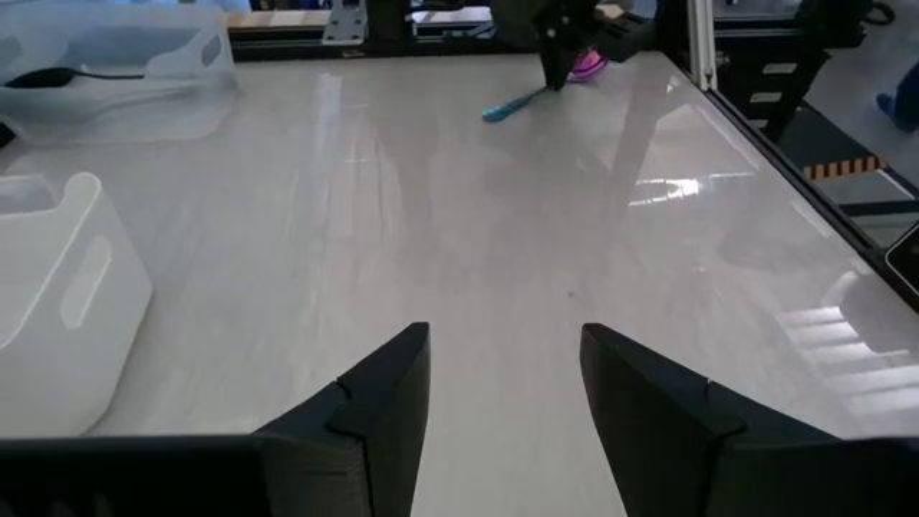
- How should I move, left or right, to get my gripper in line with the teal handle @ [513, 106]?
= right
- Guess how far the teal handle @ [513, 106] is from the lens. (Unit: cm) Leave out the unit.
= 50.1
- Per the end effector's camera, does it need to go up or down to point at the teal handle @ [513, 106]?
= up
